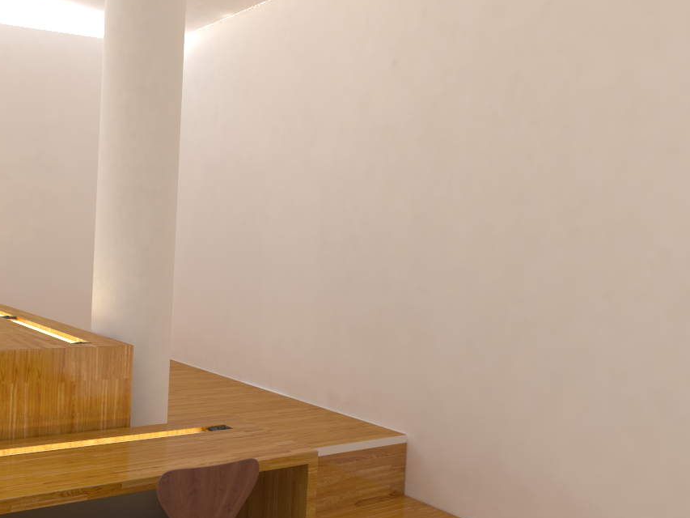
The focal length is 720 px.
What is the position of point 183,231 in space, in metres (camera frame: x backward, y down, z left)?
(-7.08, -0.26, 1.59)

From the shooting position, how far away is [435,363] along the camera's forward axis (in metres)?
4.27

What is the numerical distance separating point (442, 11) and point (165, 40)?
65.1 inches

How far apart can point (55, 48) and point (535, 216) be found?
16.2 feet

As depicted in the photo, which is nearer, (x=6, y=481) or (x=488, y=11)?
(x=6, y=481)

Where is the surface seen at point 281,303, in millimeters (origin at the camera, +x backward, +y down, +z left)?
(-5623, 352, 494)

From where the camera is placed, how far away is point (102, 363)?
3276 mm

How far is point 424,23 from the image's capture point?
176 inches

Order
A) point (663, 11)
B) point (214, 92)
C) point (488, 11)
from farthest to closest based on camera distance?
point (214, 92)
point (488, 11)
point (663, 11)

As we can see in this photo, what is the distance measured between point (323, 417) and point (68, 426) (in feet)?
6.50

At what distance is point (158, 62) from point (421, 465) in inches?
109

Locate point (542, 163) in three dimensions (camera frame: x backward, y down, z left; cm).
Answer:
(-372, -50, -103)

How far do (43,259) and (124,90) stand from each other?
10.9 ft

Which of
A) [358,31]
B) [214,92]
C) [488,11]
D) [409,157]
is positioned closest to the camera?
[488,11]

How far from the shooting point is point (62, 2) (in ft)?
21.2

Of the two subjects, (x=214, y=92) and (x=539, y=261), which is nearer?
(x=539, y=261)

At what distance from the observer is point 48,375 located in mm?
3132

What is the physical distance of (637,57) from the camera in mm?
3331

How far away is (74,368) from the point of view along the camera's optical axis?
3199 mm

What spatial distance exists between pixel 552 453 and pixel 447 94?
6.99ft

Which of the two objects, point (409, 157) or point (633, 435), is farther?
point (409, 157)

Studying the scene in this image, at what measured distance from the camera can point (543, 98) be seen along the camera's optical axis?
12.3ft

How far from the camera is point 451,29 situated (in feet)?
14.1
